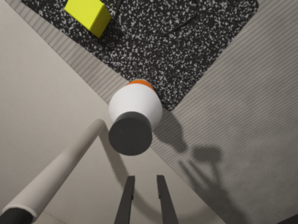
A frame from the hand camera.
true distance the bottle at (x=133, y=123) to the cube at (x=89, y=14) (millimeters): 189
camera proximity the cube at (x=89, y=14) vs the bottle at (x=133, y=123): bottle
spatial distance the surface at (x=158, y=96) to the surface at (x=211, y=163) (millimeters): 245
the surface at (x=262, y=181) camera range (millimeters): 349
